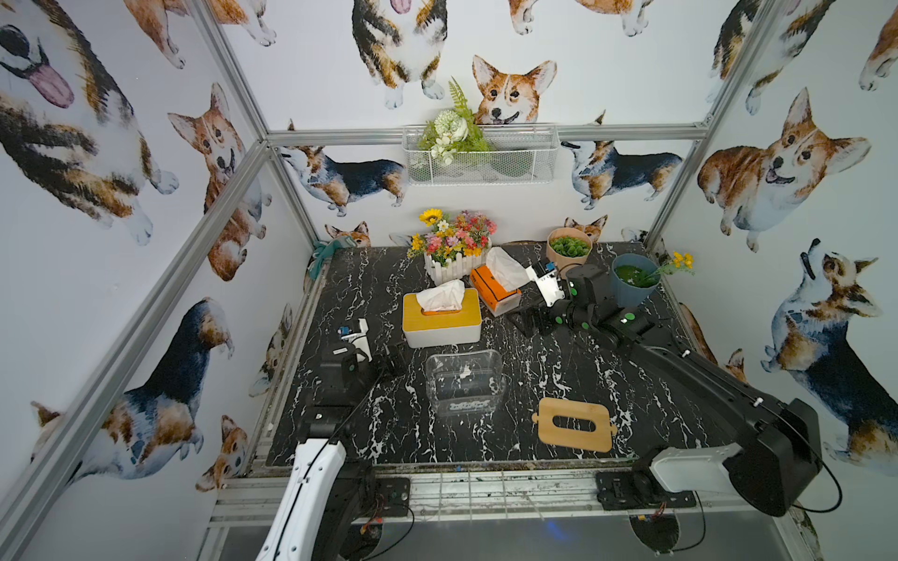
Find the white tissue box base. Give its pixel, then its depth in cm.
(441, 336), 96.4 cm
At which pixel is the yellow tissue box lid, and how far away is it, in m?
(470, 313), 0.961 m
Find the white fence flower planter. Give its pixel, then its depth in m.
(451, 247), 1.035 m
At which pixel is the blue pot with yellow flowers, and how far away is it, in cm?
(633, 278), 105.1 cm
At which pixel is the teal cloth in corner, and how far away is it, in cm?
(322, 248), 120.9 cm
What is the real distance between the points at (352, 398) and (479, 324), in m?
0.395
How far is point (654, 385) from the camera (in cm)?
91.3
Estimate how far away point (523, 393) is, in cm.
90.5
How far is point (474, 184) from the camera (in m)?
0.934
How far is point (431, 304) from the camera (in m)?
0.956
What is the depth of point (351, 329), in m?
0.697
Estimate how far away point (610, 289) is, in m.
0.597
